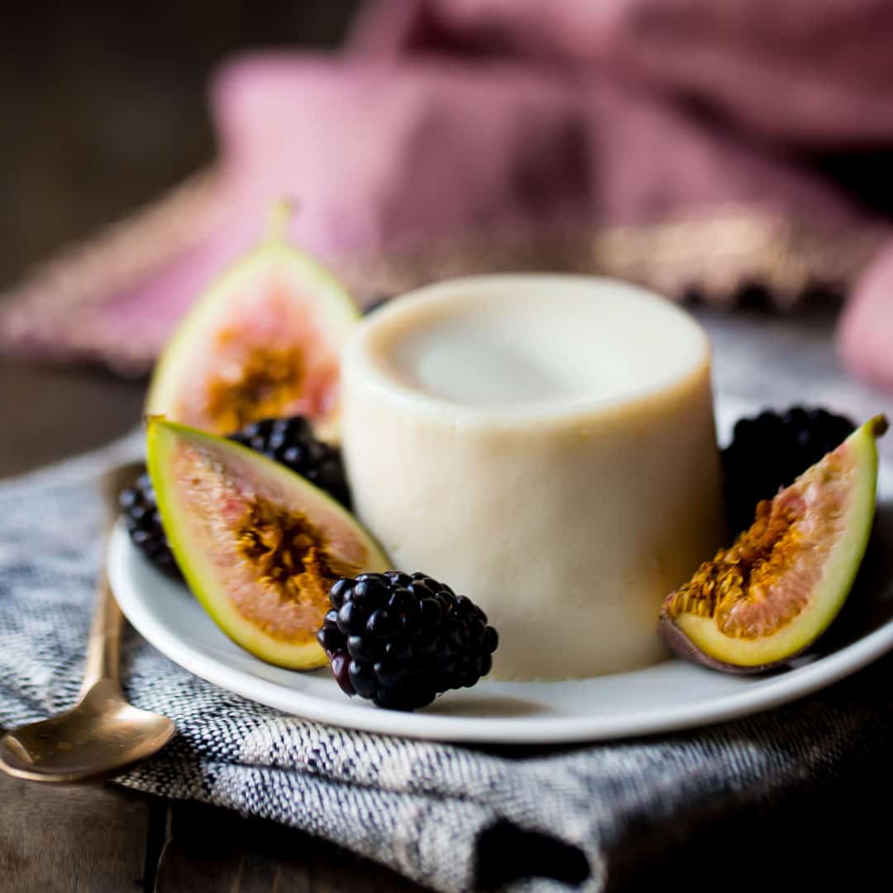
- Could you tell me how far apart the fig slice at (x=782, y=566) and the surface at (x=152, y=754) really are in m? Just the number.
= 0.107
- How far is the surface at (x=360, y=442) from me, looking through this camera in m? Just the number.
= 0.360
- camera to the fig slice at (x=782, y=566) distance pls
Answer in m. Just the number.
= 0.331
- Distance of the panna cotta at (x=538, y=457) relative to the surface at (x=207, y=489) in m? Just the number.
= 0.058
- What is the direct line distance between the surface at (x=360, y=442) and the surface at (x=575, y=747) in m? Just the number.
= 0.079
- How far away does the panna cotta sit from the point where this was shot in m? Just the number.
= 0.335
